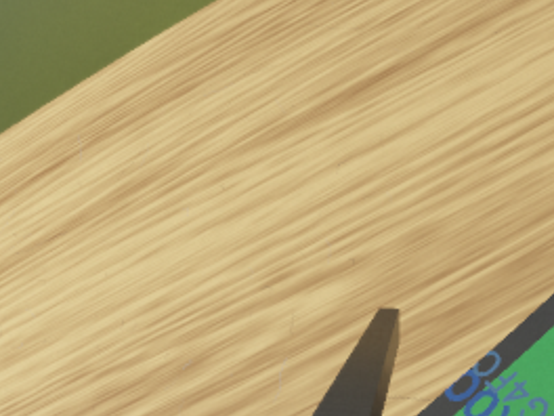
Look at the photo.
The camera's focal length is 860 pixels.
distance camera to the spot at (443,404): 17.9 cm.
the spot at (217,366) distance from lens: 23.6 cm.
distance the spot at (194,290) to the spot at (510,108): 10.9 cm.
